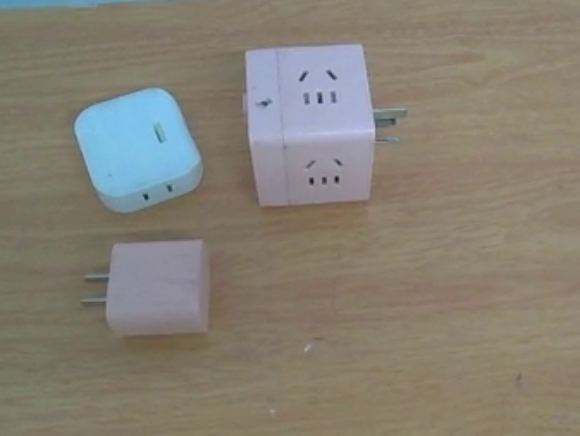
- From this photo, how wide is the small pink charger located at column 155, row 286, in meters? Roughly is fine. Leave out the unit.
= 0.05
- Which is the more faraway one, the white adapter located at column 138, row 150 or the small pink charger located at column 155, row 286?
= white adapter
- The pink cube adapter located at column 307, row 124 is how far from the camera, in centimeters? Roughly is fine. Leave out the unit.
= 31
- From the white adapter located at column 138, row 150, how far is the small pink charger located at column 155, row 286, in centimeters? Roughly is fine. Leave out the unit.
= 9
